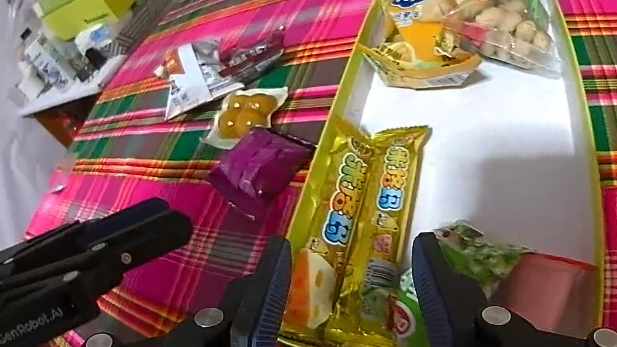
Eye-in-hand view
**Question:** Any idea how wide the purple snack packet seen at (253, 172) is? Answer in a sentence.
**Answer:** The true width of the purple snack packet seen at (253, 172) is 2.3 inches.

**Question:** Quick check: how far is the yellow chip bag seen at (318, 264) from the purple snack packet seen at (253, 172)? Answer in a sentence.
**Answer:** distance from the yellow chip bag seen at (318, 264) to the purple snack packet seen at (253, 172) is roughly 3.4 inches

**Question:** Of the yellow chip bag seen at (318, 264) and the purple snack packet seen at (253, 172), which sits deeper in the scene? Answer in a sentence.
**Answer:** From the camera's viewpoint, the farther of the yellow chip bag seen at (318, 264) and the purple snack packet seen at (253, 172) is the purple snack packet.

